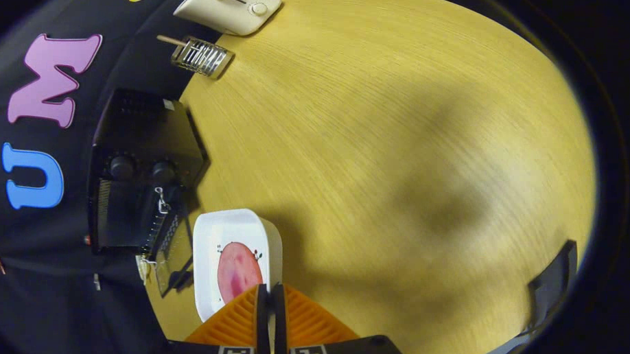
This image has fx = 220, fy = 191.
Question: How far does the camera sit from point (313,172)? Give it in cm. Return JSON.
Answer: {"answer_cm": 22.6}

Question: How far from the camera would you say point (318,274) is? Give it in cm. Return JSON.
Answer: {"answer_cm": 20.7}

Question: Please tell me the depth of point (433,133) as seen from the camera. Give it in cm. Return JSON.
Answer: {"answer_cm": 16.7}

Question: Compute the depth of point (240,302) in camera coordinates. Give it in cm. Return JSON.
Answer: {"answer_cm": 10.4}

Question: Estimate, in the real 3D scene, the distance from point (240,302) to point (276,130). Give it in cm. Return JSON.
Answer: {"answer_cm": 21.5}

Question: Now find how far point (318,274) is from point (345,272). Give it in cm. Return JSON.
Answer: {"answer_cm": 3.1}

